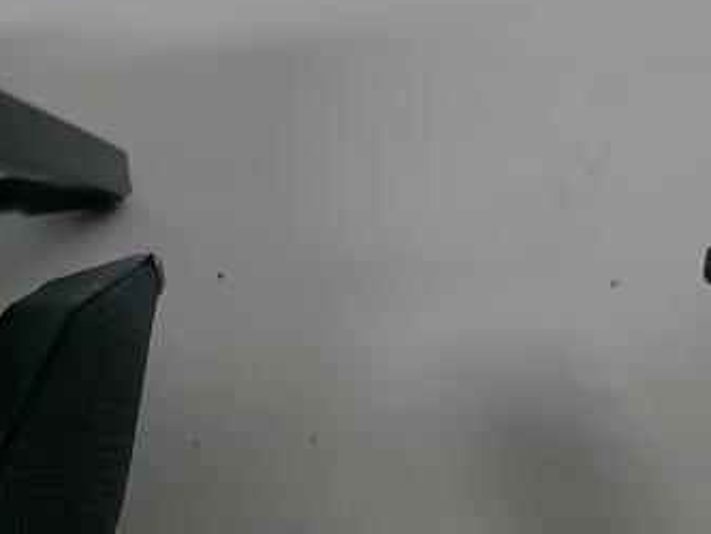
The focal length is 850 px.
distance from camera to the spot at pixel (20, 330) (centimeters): 7.5
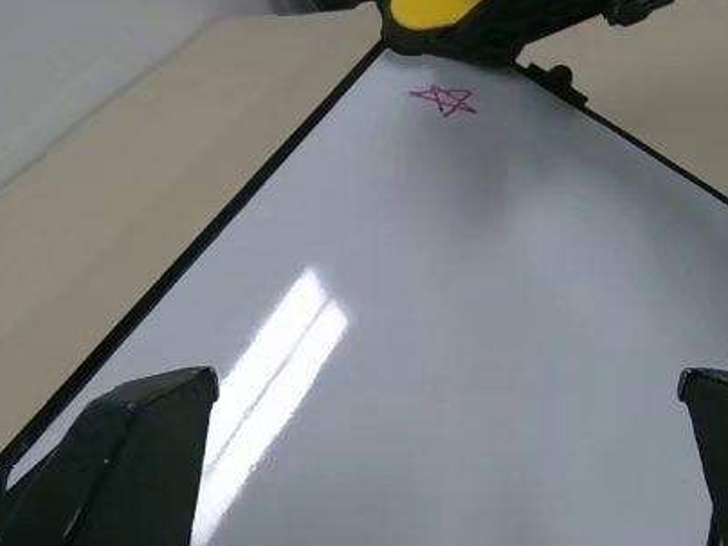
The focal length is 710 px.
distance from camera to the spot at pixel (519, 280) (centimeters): 26.4
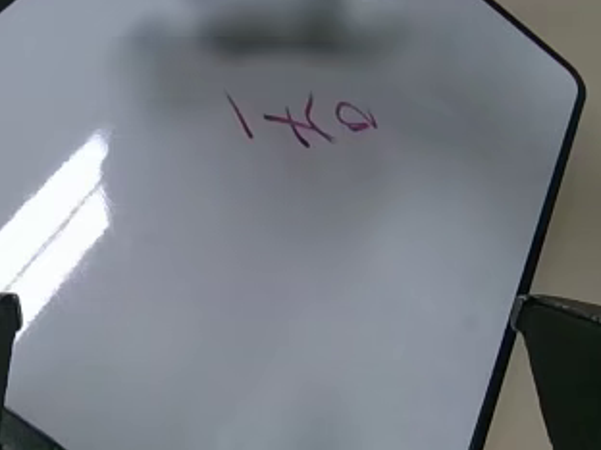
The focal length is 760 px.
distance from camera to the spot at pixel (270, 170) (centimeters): 24.3
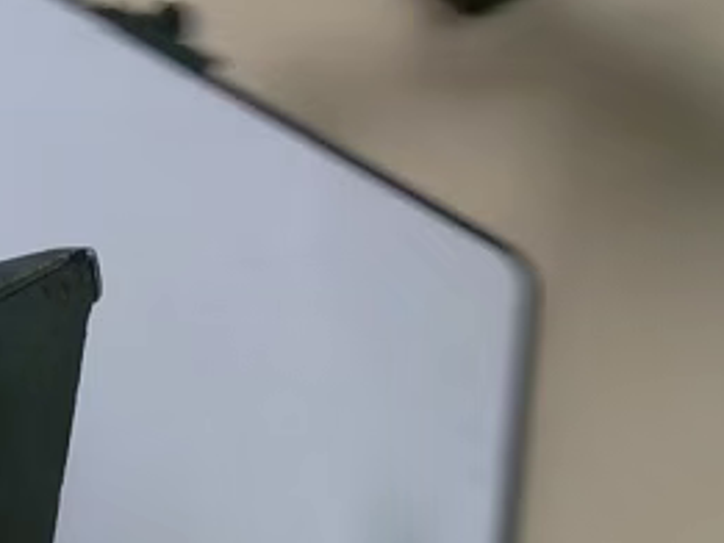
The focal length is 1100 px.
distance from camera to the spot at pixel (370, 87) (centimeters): 42.1
